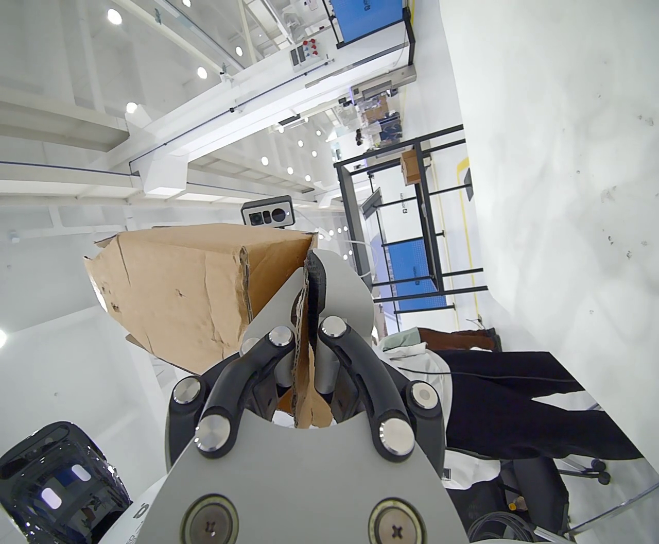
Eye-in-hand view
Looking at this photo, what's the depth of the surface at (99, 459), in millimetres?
Close to 370 mm.
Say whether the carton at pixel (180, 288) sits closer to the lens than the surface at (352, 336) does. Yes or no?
No.
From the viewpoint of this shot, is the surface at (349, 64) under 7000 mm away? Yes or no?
Yes.
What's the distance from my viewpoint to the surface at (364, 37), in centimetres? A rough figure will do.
It's roughly 306 cm from the lens.
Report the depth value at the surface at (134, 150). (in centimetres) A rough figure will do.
The depth is 308 cm.
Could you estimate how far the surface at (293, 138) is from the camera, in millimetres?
About 5336 mm from the camera.
